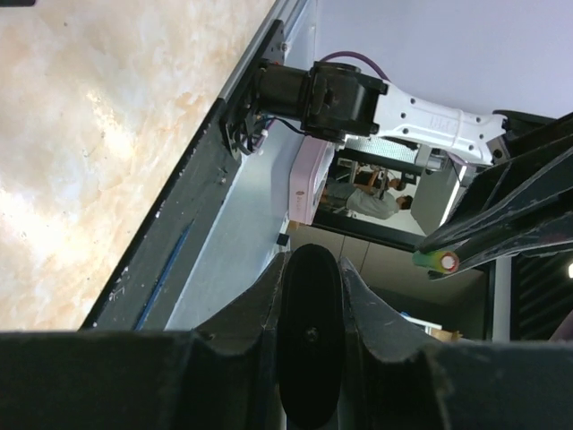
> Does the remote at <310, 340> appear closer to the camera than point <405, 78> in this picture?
Yes.
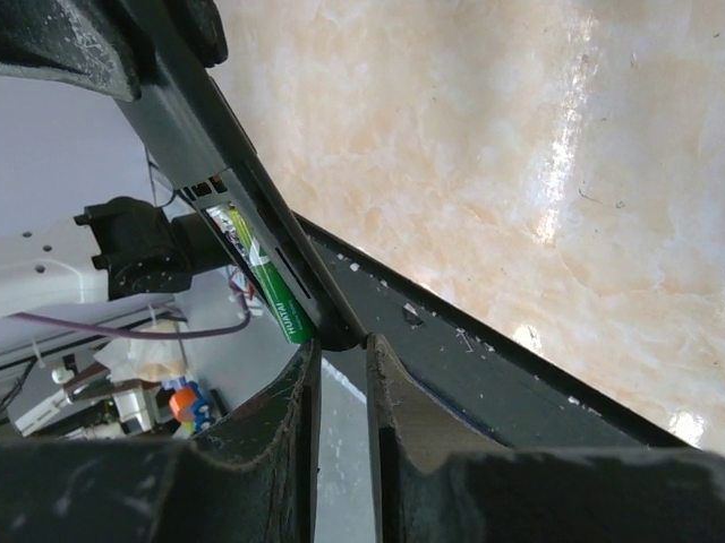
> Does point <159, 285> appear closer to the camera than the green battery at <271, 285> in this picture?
No.
